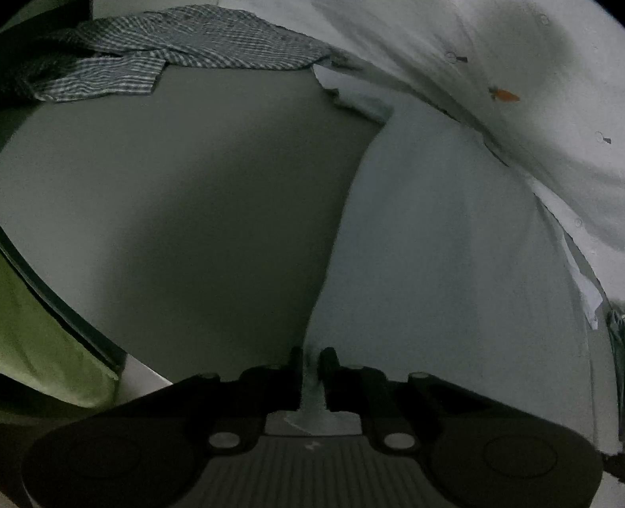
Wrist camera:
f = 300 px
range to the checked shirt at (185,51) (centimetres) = 31.4
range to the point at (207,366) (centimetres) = 15.5
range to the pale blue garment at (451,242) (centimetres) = 29.6
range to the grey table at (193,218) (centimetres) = 19.8
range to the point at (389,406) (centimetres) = 7.1
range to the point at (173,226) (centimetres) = 18.9
